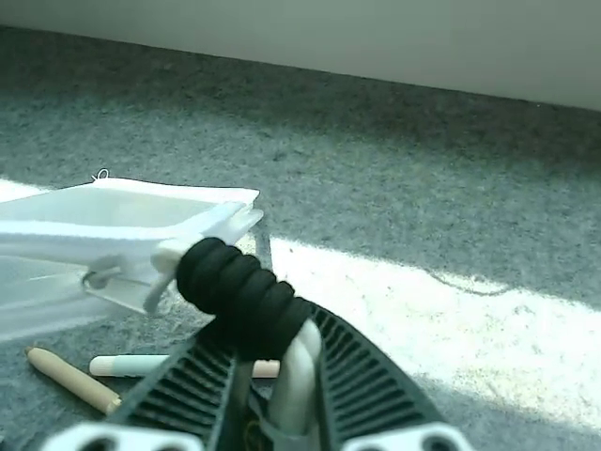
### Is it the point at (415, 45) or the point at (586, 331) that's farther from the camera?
The point at (415, 45).

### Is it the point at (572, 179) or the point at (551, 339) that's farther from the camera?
The point at (572, 179).

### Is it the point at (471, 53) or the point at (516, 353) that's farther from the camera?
The point at (471, 53).

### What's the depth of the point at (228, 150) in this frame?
36.7 cm.

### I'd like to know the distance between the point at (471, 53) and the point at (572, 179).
14.8 cm.

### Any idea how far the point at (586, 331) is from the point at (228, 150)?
29.4 cm.

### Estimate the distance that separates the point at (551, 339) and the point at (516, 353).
2.5 cm.

